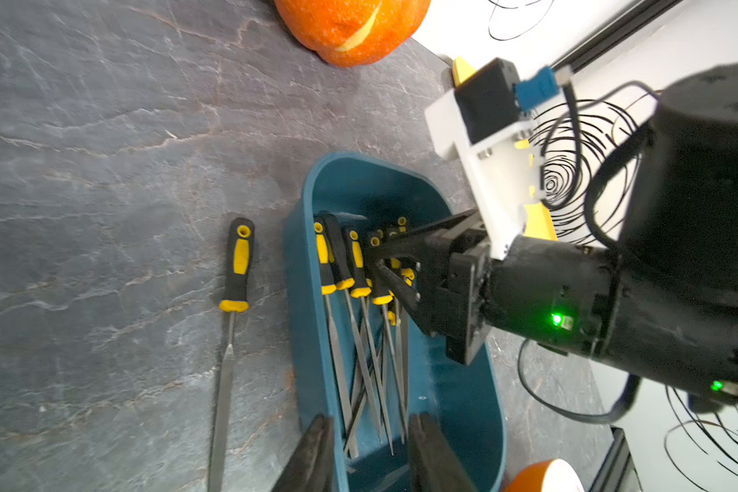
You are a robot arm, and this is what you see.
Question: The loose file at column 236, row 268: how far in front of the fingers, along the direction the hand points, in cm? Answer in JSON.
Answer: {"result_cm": 10.5}

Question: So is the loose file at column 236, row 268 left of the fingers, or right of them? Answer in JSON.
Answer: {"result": "left"}

